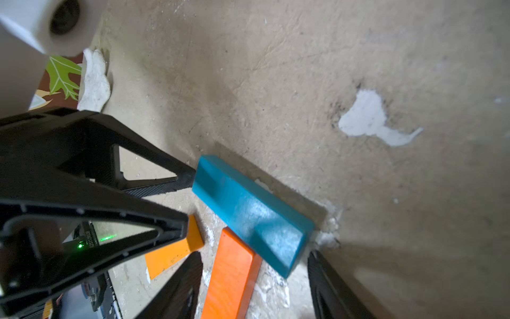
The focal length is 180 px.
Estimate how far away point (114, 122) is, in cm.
13.3
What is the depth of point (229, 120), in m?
0.14
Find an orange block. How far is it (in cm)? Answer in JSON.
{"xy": [229, 275], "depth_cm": 11.8}
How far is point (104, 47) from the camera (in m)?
0.31
